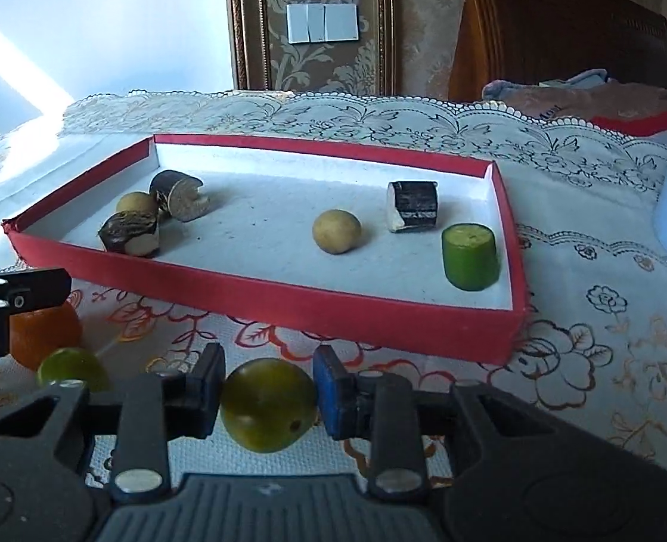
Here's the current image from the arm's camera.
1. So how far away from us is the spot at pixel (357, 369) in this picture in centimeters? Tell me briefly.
The spot at pixel (357, 369) sits about 20.6 centimetres away.
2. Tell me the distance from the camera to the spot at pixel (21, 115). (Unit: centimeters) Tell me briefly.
I'd say 73.4 centimetres.
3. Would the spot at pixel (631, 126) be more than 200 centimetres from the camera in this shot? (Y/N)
N.
